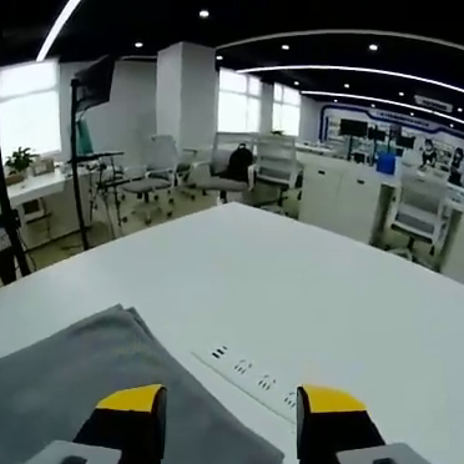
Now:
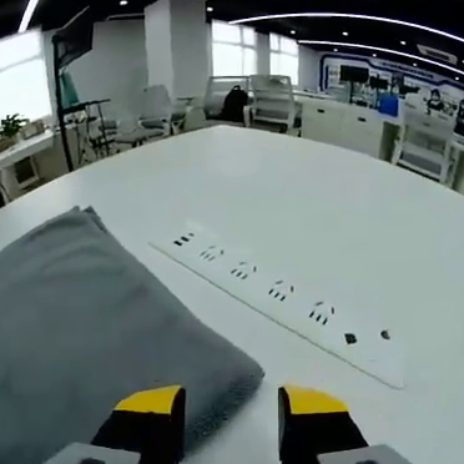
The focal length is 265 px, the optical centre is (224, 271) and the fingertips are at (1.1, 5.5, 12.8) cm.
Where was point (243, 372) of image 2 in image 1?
[270, 457]
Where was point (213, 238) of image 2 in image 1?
[241, 350]
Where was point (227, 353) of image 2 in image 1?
[255, 443]
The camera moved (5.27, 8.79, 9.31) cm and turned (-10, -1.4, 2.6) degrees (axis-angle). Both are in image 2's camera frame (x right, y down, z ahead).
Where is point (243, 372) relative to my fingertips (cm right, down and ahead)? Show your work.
Match in image 1: (270, 457)
Lens distortion: too large to triangulate
Estimated depth ≈ 16.7 cm
Right of the camera ≈ 1.3 cm
Down from the camera ≈ 6.7 cm
From the fingertips = (right, down, depth) - fingertips = (1.3, 6.7, 16.7) - (1.1, 5.5, 12.8) = (0.2, 1.2, 3.9) cm
If I closed now, would that point be between the fingertips? no
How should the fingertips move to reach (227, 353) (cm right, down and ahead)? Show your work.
Match in image 1: (255, 443)
Lens distortion: too large to triangulate
Estimated depth ≈ 17.6 cm
Right of the camera ≈ 0.2 cm
Down from the camera ≈ 5.6 cm
From the fingertips = (right, down, depth) - fingertips = (0.2, 5.6, 17.6) - (1.1, 5.5, 12.8) = (-0.9, 0.1, 4.8) cm
If I closed now, would that point be between the fingertips? no
